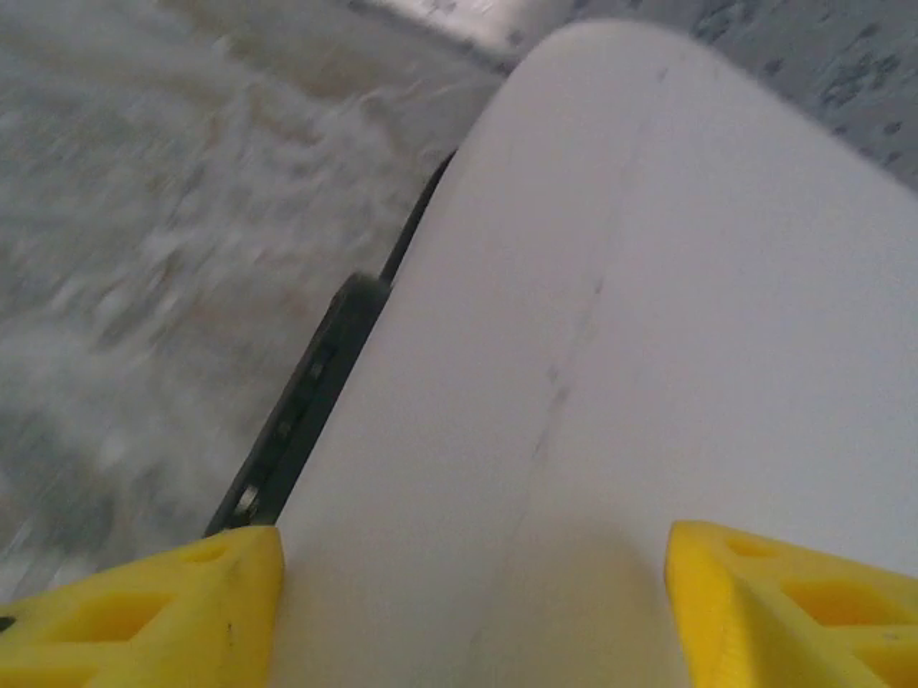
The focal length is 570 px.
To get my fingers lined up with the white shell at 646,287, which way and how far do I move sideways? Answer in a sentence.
The left/right gap between the gripper fingers and the white shell at 646,287 measures 4.0 cm right.
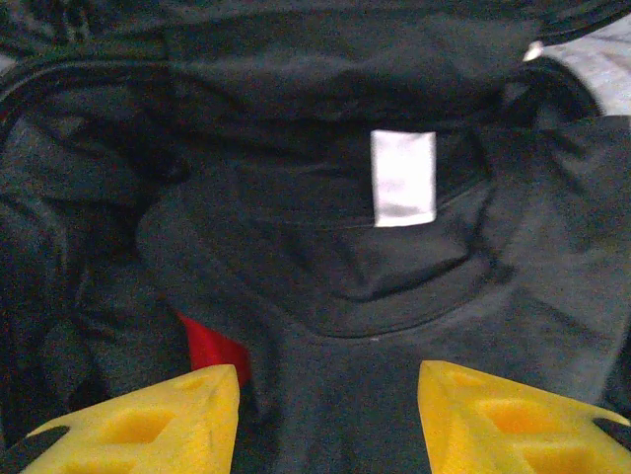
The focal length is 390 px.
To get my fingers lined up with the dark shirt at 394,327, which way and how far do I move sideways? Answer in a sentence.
The left/right gap between the gripper fingers and the dark shirt at 394,327 measures 3.5 cm right.
